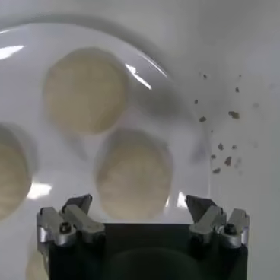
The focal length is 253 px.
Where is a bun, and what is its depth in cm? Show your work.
Position in the image: (134, 174)
Endpoints: (97, 179), (170, 179)
Size in pixels = 170 − 97 = 73 px
True size ≈ 8.4 cm
Distance from the camera = focal length × true size ÷ size in pixels = 253 × 8.4 ÷ 73 = 29.1 cm
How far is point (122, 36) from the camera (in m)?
0.280
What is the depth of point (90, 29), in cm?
24.7
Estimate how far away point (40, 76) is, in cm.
25.5
